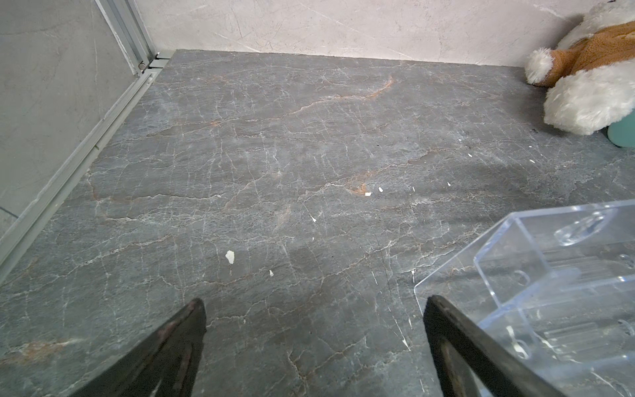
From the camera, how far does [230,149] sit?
23.5cm

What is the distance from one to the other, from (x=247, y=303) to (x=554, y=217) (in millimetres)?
169

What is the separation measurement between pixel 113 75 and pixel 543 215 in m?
0.501

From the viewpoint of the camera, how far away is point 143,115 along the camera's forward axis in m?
0.259

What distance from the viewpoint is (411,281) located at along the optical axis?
0.547 feet

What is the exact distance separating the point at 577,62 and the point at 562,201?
9.09 inches

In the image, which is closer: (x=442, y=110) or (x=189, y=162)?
(x=189, y=162)

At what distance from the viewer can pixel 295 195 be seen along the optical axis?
0.205m

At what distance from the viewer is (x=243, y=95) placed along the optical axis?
11.58 inches

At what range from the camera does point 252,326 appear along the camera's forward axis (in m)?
0.144

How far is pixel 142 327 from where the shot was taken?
14.0 cm

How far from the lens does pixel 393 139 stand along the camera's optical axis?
0.856 ft

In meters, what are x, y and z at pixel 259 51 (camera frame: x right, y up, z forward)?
(-0.103, 0.226, 0.394)

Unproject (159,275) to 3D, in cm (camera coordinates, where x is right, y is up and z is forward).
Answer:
(-11.3, -5.8, 15.9)

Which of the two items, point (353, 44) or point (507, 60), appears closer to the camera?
point (353, 44)

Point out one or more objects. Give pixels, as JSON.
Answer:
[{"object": "rack", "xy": [549, 275]}]

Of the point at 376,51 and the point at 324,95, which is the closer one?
the point at 324,95

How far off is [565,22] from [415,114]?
1.173 ft
